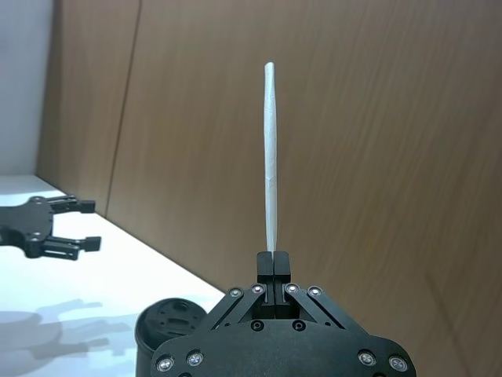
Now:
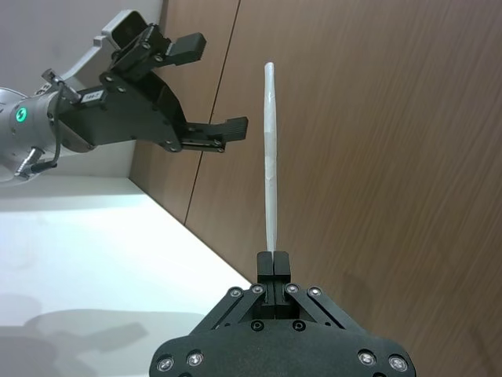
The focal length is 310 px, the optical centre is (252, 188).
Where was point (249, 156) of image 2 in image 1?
[166, 142]
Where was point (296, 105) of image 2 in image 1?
[209, 90]
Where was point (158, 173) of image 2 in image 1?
[69, 166]
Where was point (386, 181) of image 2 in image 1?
[292, 156]
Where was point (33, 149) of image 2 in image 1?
out of view
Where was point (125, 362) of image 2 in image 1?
[52, 356]
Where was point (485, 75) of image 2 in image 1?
[361, 61]
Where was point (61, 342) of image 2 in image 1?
out of view
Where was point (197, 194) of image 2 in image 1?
[116, 184]
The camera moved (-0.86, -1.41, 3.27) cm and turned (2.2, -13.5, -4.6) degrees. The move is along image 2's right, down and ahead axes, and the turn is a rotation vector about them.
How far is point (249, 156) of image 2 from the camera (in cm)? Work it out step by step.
Match in image 1: (166, 142)
Lens distortion: small
With the camera's turn undone = (166, 142) rotated by (-2.2, 13.5, 4.6) degrees = (245, 152)
Disparity in x = 245 - 249 = -4 px, too small to triangulate
Depth ~ 65.2 cm
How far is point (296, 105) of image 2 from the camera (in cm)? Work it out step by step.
Match in image 1: (209, 90)
Lens distortion: small
With the camera's turn undone = (209, 90) rotated by (-2.2, 13.5, 4.6) degrees = (290, 103)
Disparity in x = 290 - 296 = -6 px, too small to triangulate
Depth ~ 56.7 cm
